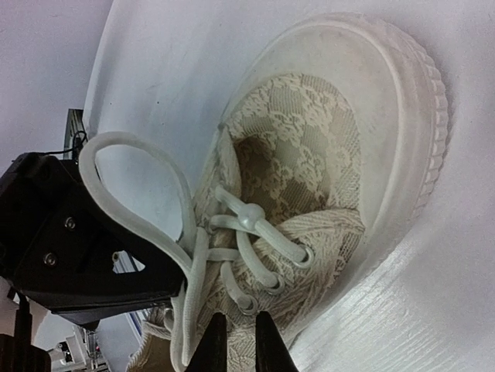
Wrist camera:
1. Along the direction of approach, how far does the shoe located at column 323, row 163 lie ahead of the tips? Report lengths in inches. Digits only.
0.9
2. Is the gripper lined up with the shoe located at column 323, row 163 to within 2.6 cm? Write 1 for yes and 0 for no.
0
